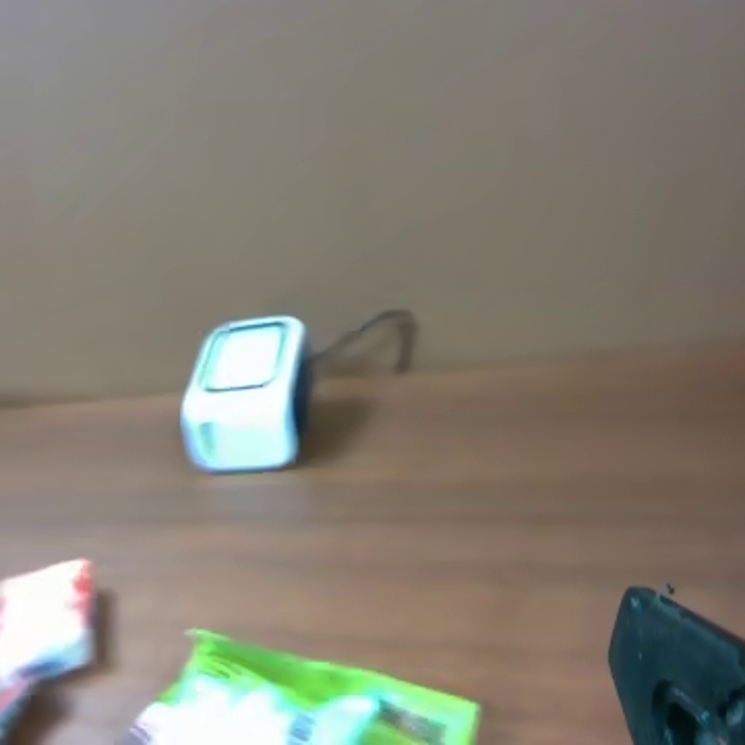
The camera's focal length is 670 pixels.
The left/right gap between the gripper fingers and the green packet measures 0.017 m left.
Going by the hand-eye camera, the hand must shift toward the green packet down.
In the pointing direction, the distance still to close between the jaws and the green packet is 0.124 m.
